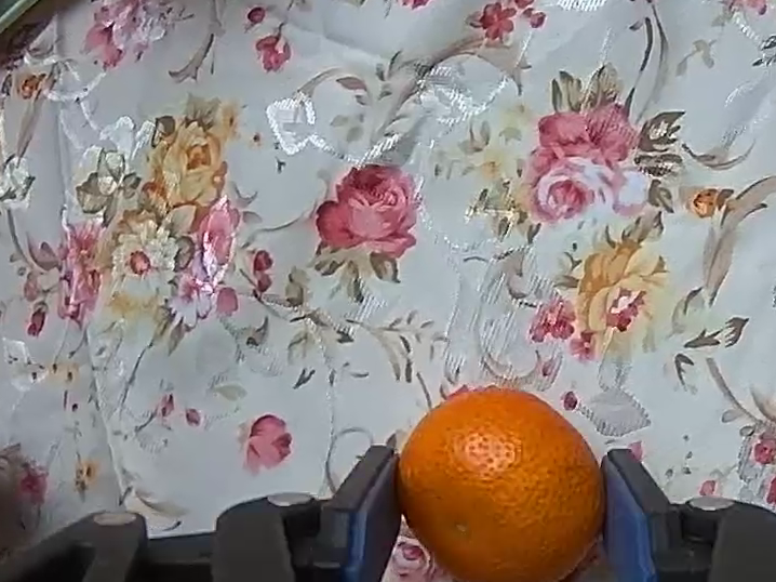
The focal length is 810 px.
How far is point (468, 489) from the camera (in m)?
0.128
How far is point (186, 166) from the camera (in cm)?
19.9
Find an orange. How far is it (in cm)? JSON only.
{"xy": [500, 495], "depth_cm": 12.7}
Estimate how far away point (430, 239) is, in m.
0.189
